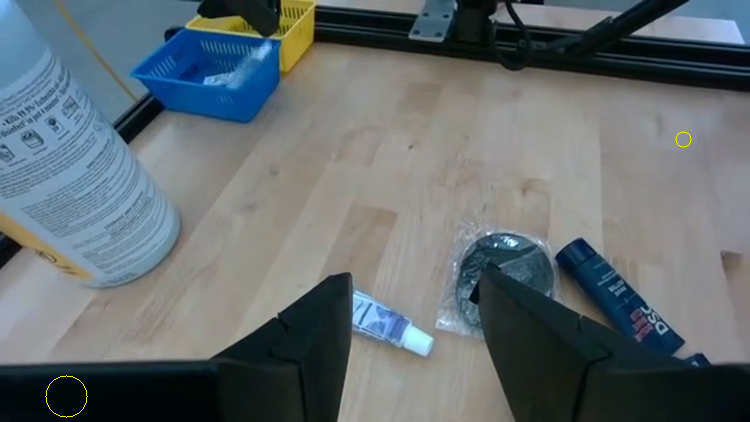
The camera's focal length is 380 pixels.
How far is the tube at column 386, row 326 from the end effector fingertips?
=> 0.191m
